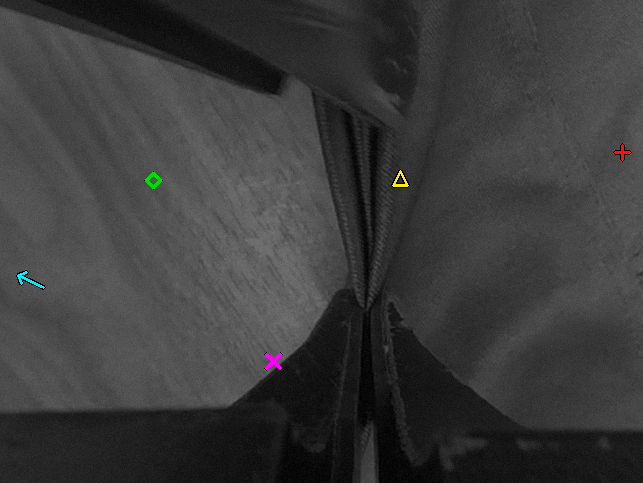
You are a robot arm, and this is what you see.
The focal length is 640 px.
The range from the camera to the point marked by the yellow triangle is 0.146 m.
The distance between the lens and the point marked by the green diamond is 0.189 m.
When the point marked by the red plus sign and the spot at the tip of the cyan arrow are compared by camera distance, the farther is the spot at the tip of the cyan arrow.
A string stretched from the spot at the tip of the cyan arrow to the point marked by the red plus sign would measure 0.180 m.
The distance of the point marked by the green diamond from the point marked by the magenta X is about 0.064 m.
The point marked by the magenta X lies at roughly 0.198 m from the camera.
